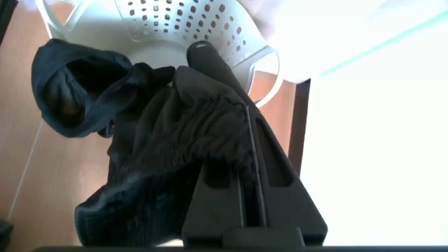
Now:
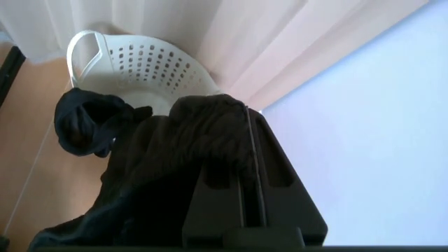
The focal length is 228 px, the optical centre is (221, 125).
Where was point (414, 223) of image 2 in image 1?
out of view
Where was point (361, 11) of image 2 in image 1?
out of view
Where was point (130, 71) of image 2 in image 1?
[145, 17]
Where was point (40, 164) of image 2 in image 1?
[44, 136]
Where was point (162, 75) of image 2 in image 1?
[188, 23]
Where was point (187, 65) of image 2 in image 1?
[222, 8]
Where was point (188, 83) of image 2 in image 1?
[222, 35]
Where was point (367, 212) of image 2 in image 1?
out of view
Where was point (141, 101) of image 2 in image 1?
[161, 59]
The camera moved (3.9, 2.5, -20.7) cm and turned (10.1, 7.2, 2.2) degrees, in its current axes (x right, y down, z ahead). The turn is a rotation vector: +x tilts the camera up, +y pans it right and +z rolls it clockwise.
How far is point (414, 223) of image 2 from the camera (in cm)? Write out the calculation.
In image 1: out of view, so can't triangulate
Depth ≈ 42.4 cm
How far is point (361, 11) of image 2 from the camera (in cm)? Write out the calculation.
In image 1: out of view, so can't triangulate
Depth ≈ 52.3 cm
